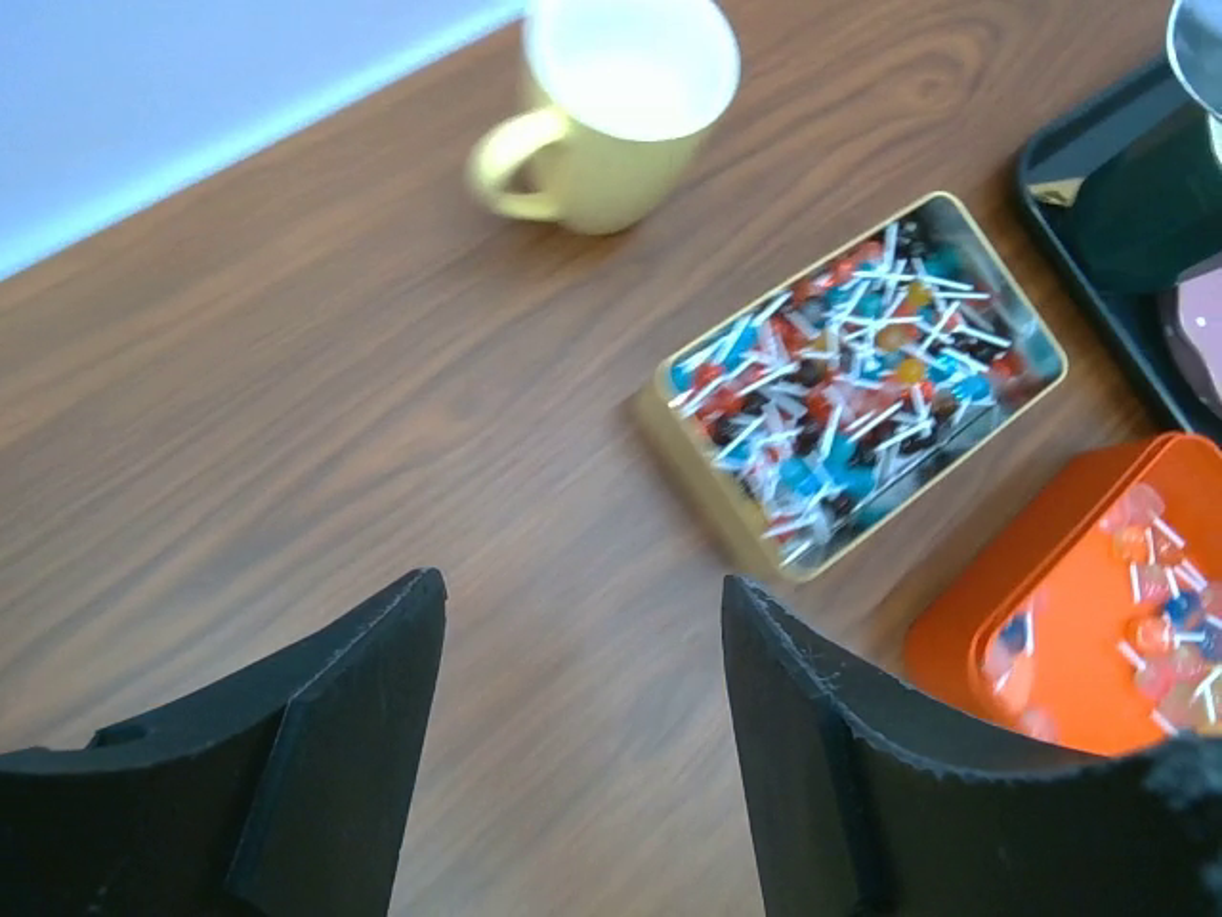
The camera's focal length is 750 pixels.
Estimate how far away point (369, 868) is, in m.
0.103
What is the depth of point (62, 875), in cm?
5.1
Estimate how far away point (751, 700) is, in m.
0.117
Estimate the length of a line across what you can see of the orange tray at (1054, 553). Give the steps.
True size ≈ 14.4 cm
Edge pixels: (1029, 703), (1117, 446)
Size in pixels = √((1117 − 1029)² + (703 − 446)²) = 272 px
